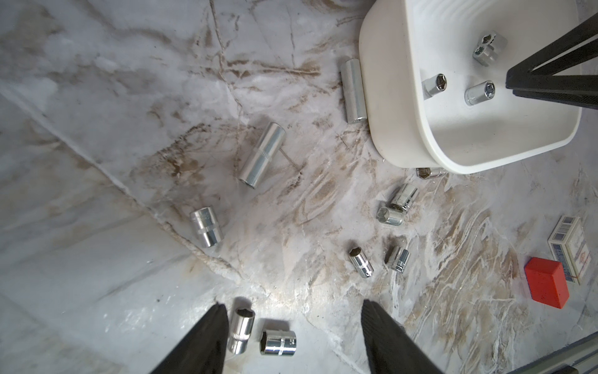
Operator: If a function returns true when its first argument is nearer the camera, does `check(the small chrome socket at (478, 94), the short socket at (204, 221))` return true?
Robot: no
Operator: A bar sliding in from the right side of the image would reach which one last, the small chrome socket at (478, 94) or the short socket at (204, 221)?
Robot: the short socket
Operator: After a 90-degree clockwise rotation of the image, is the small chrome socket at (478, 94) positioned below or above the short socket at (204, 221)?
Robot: below
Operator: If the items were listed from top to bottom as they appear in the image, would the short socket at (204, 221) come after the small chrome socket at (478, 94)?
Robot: yes
